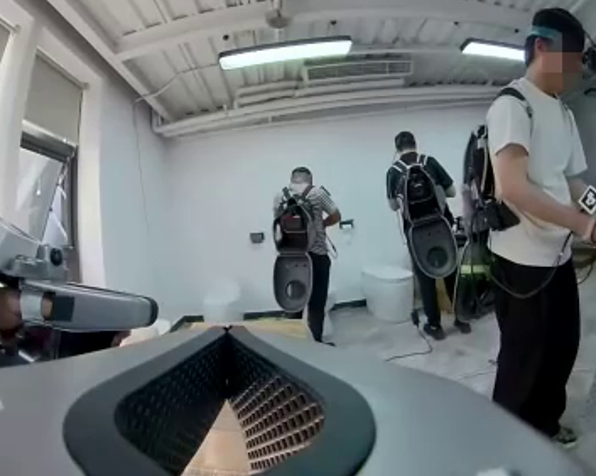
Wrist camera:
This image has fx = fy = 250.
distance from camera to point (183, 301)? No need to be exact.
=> 9 ft
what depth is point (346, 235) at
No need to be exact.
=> 10 ft
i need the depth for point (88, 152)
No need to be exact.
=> 5 ft
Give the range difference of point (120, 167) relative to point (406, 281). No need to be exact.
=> -2 ft
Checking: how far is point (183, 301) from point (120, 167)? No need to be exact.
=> 6 ft
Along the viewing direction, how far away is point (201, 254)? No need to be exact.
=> 10 ft
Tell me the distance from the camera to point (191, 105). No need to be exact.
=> 9 ft
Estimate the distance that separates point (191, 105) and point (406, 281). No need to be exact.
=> 10 ft
